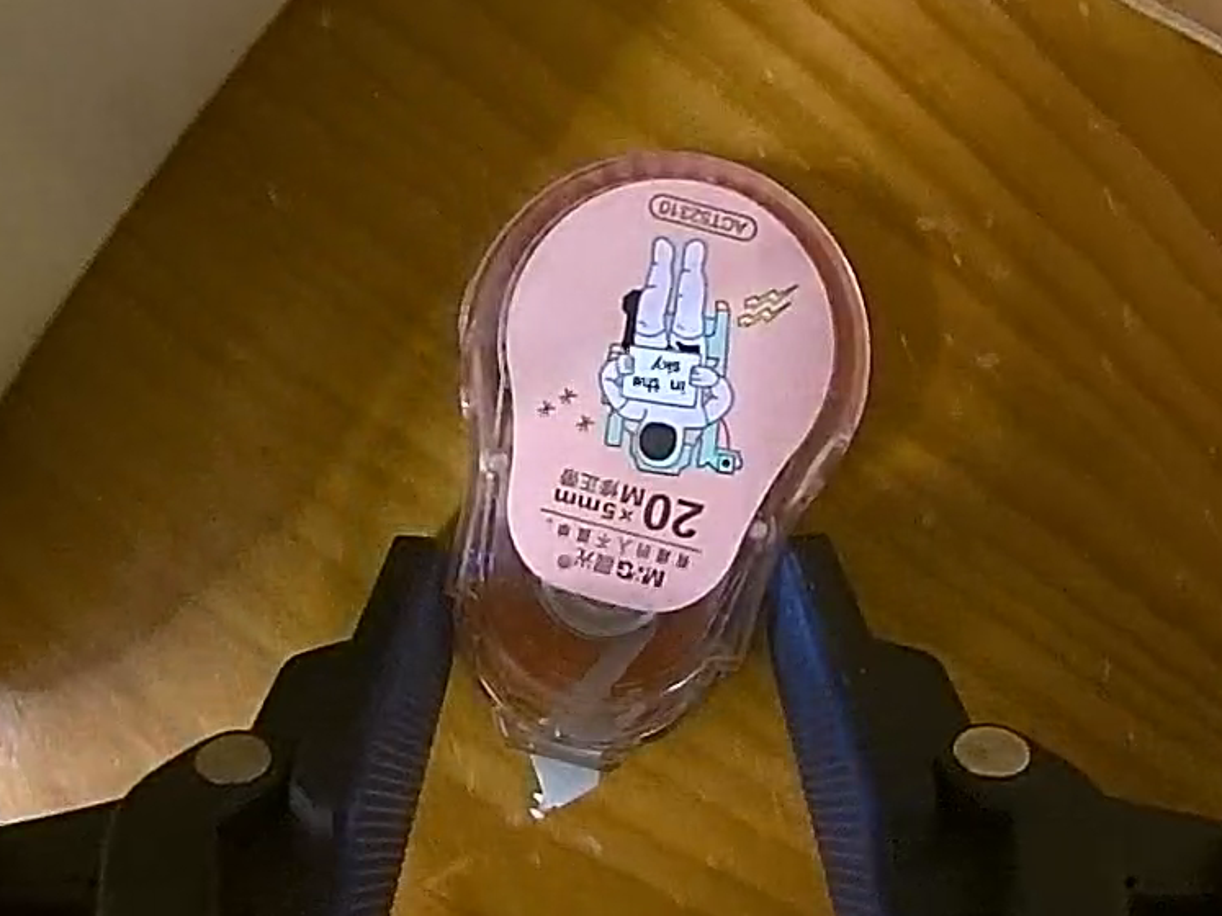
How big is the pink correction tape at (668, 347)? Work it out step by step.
True size ≈ 6.7 cm
Edge pixels: (659, 732), (666, 152)
Apparent size = √((666 - 659)² + (732 - 152)²) = 580 px
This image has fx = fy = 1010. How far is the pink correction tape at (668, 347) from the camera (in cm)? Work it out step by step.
Distance = focal length · true size / apparent size = 1010 · 6.7 / 580 = 11.7 cm
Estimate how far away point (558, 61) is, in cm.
13.4
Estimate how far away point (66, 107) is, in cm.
9.0
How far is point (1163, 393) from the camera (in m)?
0.140
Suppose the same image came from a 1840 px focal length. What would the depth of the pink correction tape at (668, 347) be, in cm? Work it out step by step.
Distance = focal length · true size / apparent size = 1840 · 6.7 / 580 = 21.3 cm
